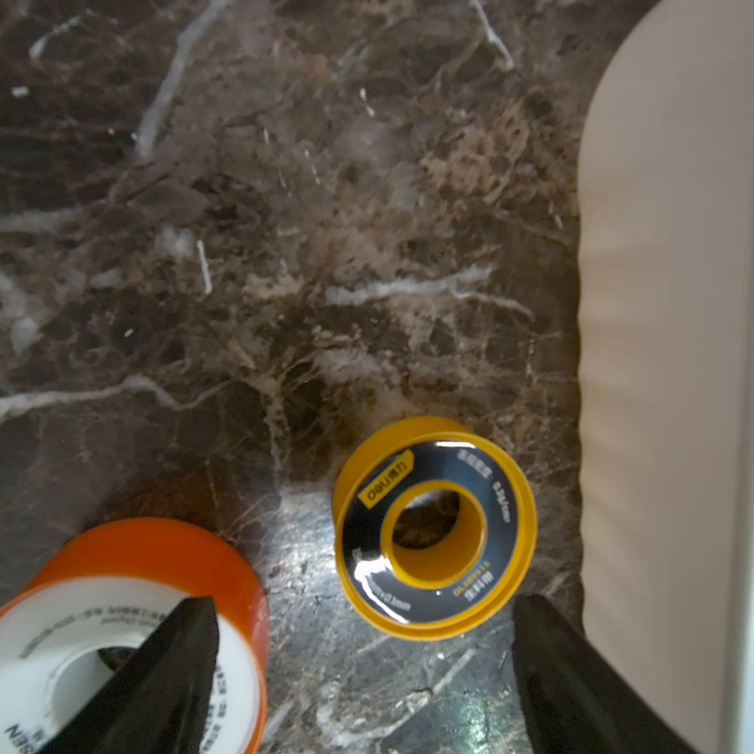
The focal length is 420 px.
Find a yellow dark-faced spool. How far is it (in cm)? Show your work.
Location: (426, 592)
Opposite edges: (336, 535), (536, 520)
Size in the image = sqrt((536 - 336)^2 + (535 - 520)^2) = 201 px
True size: about 5.5 cm
Depth = focal length * true size / size in the image = 420 * 5.5 / 201 = 11.5 cm
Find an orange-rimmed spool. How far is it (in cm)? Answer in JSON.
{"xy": [29, 668], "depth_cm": 9.8}
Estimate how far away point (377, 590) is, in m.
0.113
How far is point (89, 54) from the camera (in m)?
0.098
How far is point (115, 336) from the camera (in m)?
0.110
